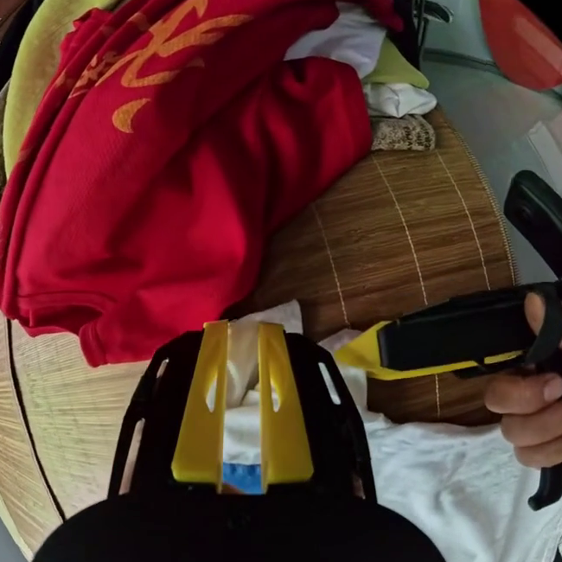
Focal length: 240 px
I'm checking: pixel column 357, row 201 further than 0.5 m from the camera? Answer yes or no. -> no
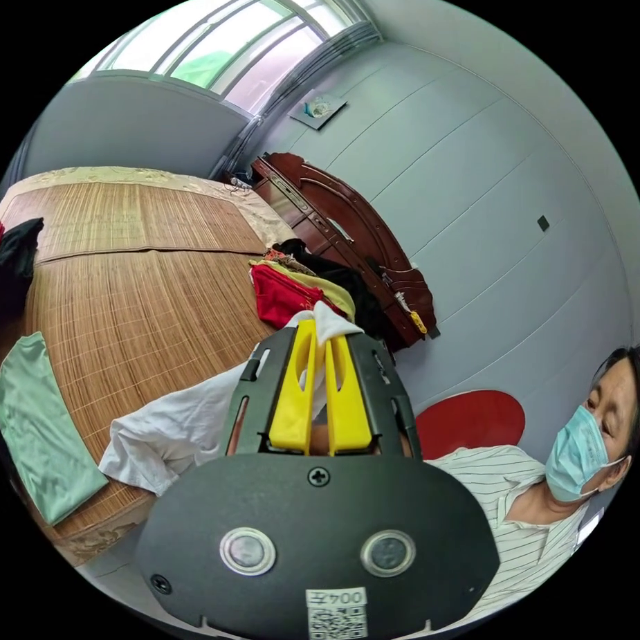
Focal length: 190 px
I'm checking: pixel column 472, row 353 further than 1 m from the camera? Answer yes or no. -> yes
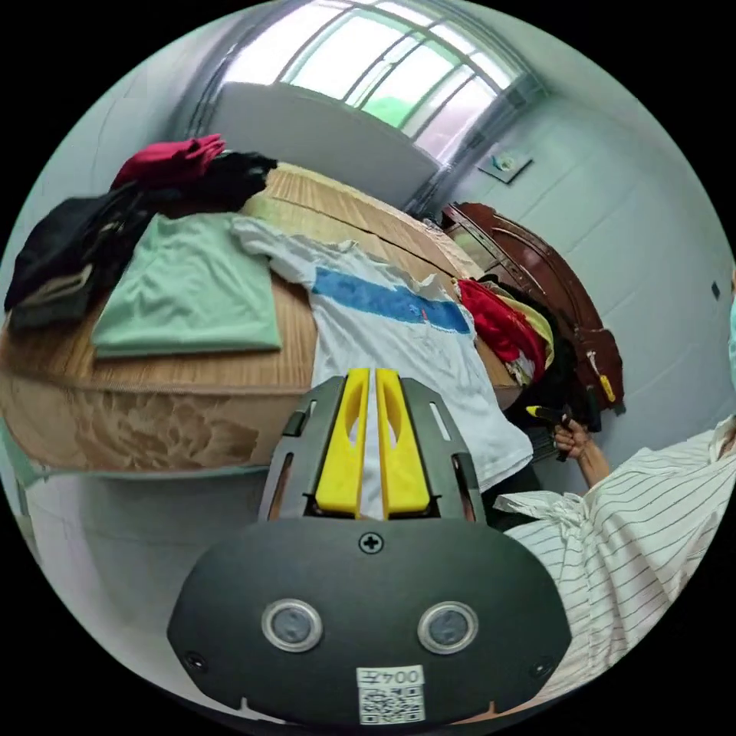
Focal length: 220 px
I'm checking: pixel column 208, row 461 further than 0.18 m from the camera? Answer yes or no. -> yes
